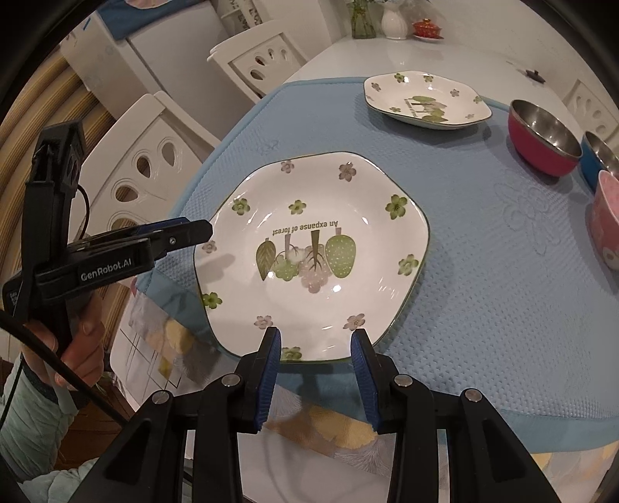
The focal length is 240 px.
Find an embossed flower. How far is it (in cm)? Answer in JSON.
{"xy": [353, 322], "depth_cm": 15.6}
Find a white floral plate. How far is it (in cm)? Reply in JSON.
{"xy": [317, 248], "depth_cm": 19.4}
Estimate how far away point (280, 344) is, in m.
0.11
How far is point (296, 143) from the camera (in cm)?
27.0
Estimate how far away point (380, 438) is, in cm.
12.9
